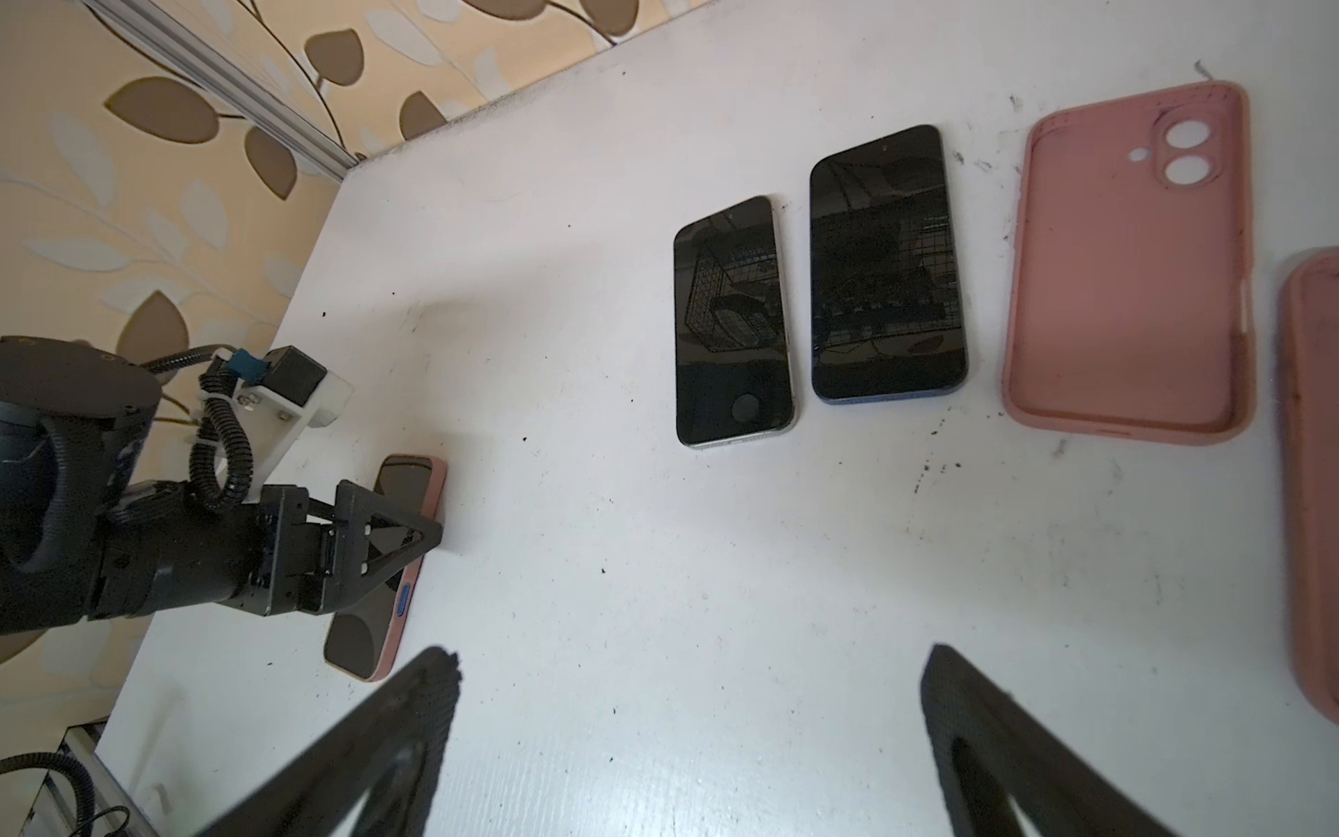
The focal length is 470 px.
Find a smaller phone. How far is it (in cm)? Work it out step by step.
Position in the image: (731, 323)
Edge pixels: (675, 326), (784, 315)
Apparent span = sqrt((784 - 675)**2 + (326 - 315)**2) = 110 px
Real span ~ 6.9 cm
Depth = focal length * real span / apparent span = 470 * 6.9 / 110 = 29.5 cm
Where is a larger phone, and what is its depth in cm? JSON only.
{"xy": [888, 264], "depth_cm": 24.5}
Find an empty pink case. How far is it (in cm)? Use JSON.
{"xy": [1116, 290], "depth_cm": 19.8}
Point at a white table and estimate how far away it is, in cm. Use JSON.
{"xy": [653, 579], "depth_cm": 25.7}
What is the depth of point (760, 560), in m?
0.234
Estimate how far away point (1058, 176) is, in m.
0.224
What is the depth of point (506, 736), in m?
0.268
